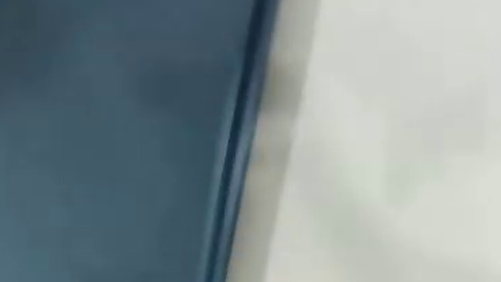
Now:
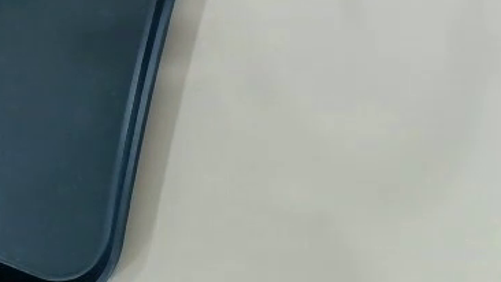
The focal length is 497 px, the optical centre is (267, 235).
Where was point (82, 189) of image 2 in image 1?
out of view
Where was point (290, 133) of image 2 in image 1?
[418, 279]
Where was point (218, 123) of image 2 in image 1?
[323, 266]
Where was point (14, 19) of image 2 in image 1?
[54, 120]
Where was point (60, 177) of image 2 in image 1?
out of view
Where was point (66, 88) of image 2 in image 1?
[124, 212]
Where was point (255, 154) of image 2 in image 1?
out of view
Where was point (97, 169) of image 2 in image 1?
out of view
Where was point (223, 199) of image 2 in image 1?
out of view
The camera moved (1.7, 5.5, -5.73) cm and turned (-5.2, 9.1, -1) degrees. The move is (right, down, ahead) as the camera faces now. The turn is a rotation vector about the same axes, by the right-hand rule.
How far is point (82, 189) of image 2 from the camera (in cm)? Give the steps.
In image 1: out of view, so can't triangulate
Depth by eye ≈ 28.3 cm
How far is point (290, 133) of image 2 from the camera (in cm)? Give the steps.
In image 1: (418, 279)
Lens distortion: too large to triangulate
Depth by eye ≈ 26.1 cm
